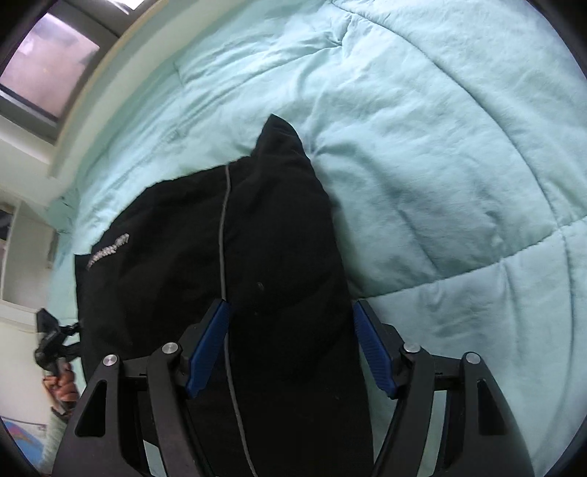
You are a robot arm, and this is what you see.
Comparing pixel <269, 75> with pixel <265, 270>, the object at greater depth is pixel <269, 75>.
The actual distance between pixel <220, 291> and pixel <269, 75> is close to 26 centimeters.
The z-distance from the camera to pixel <263, 111> is 21 centimeters.
Pixel <179, 284> and pixel <265, 270> are 6 centimeters apart.
Taking depth into account, pixel <271, 254> and pixel <431, 250> are 9 centimeters apart.
